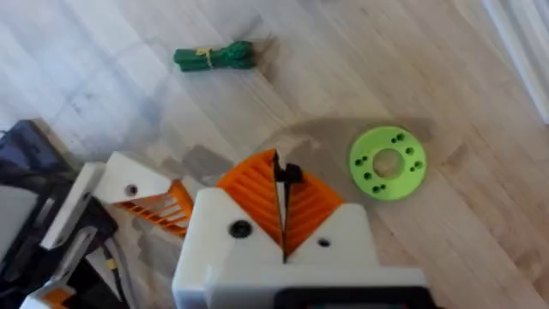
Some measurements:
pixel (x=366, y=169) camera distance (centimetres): 37.3
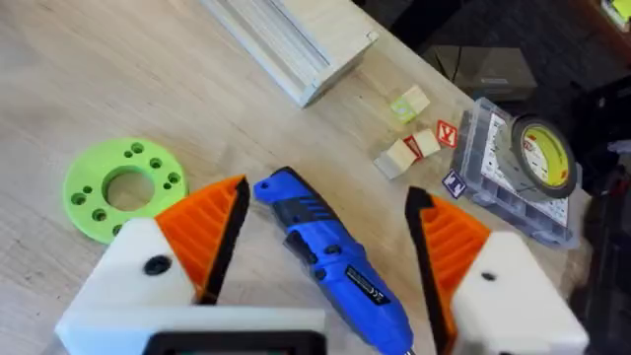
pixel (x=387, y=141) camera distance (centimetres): 43.2
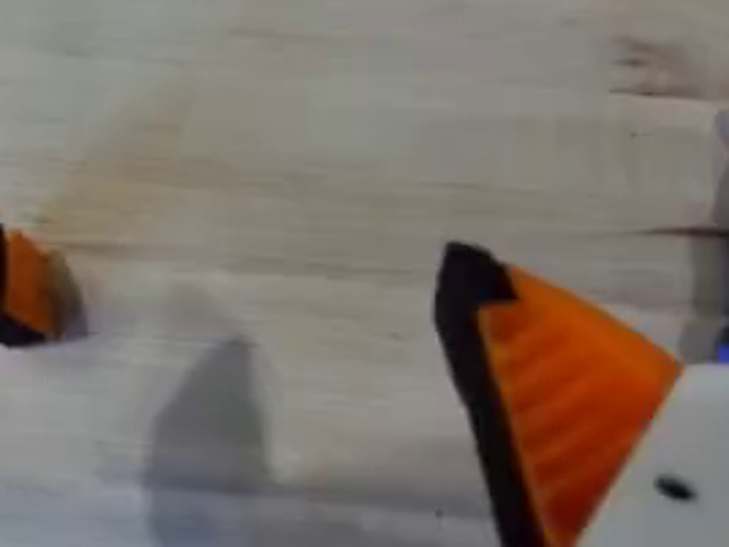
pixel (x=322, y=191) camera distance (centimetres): 42.4
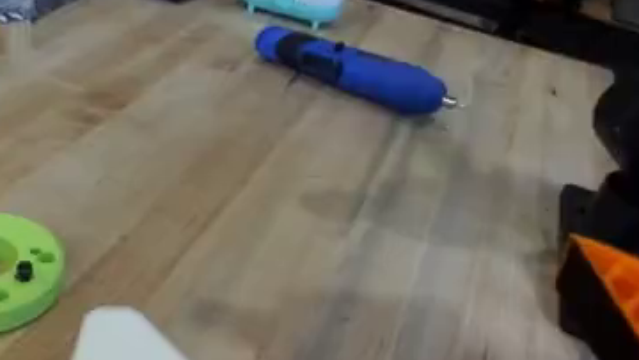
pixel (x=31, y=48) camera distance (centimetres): 61.8
